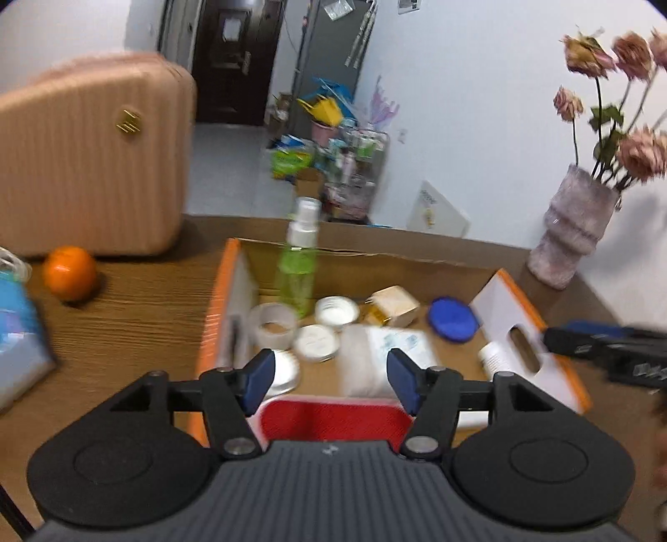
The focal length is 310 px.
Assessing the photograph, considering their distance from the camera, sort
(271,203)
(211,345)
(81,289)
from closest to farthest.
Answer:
(211,345) < (81,289) < (271,203)

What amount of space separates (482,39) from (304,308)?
1.361 meters

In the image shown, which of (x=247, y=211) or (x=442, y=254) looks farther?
(x=247, y=211)

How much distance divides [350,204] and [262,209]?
62.7 centimetres

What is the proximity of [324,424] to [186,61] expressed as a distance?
4626 millimetres

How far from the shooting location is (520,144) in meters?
0.834

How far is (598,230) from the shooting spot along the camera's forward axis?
41.7 centimetres

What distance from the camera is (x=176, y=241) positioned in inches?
15.39

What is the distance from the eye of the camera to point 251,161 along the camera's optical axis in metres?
2.911

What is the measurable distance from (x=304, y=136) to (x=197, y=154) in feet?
3.799

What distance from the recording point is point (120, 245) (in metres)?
0.314

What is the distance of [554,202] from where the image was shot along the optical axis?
47.9 cm

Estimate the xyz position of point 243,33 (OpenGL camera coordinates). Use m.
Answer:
(-1.192, 3.307, -3.099)

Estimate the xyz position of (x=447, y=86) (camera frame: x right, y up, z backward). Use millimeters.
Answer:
(547, 912, -1205)

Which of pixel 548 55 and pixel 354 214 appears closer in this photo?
pixel 548 55

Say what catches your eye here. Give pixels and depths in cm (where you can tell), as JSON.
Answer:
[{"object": "beige cube", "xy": [394, 311], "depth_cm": 31.7}, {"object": "white plastic bottle", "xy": [492, 358], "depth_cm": 30.0}, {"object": "blue packet", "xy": [19, 334]}, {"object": "pink suitcase", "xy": [92, 167], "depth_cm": 24.5}, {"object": "orange-rimmed cardboard box", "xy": [217, 300], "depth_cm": 22.8}, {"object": "green spray bottle", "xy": [297, 271], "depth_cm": 28.6}]

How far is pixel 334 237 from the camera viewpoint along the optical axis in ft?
1.578

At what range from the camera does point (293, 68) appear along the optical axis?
11.695ft
